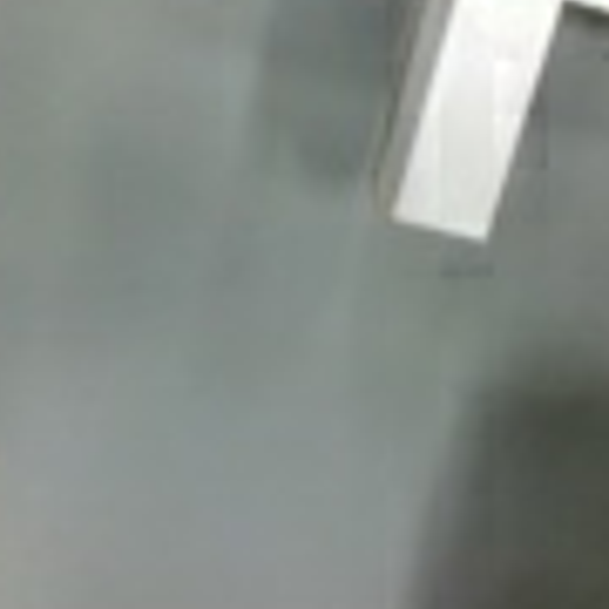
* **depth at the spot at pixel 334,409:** 29.2 centimetres
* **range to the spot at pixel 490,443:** 29.7 centimetres
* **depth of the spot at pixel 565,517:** 30.5 centimetres
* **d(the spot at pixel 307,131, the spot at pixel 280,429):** 8.5 centimetres
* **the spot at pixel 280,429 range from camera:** 29.4 centimetres
